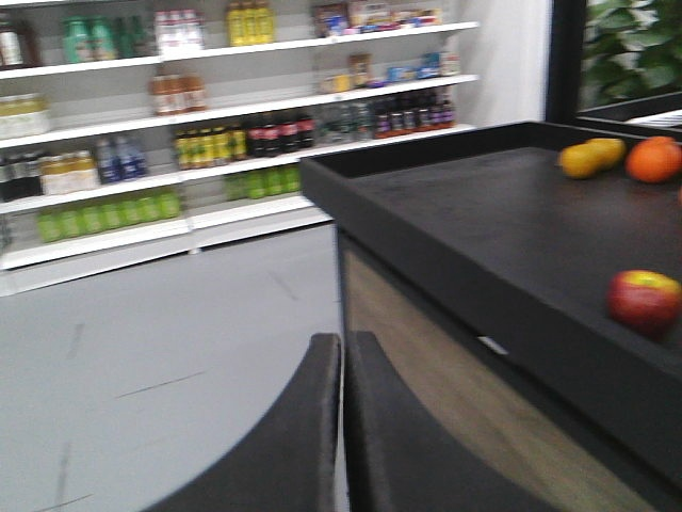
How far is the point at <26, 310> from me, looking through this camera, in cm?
That's 240.5 centimeters.
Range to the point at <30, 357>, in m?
Somewhere near 2.055 meters.
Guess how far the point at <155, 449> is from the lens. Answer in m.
1.562 meters, roughly.
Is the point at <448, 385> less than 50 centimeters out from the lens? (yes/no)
No.
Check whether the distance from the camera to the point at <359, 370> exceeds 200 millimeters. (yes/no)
No.
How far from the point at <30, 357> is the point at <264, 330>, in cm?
Just about 91.4 centimeters.
